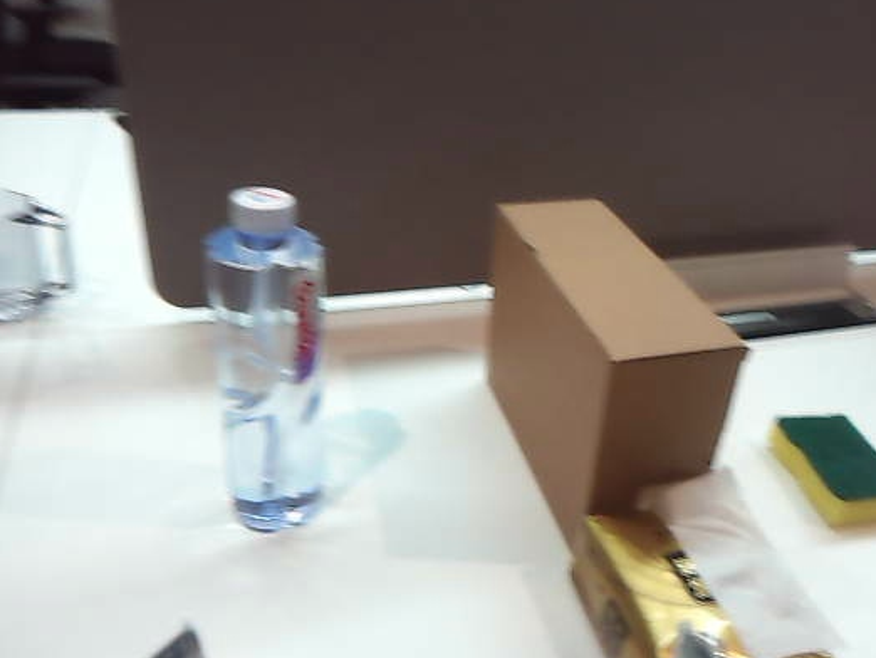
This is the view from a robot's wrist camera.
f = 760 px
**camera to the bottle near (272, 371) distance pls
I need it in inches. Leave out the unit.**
18.2

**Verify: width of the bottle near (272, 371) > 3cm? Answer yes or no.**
Yes

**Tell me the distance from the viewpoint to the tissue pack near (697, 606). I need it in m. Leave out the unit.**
0.427

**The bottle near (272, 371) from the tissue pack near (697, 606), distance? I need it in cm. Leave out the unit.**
28.3

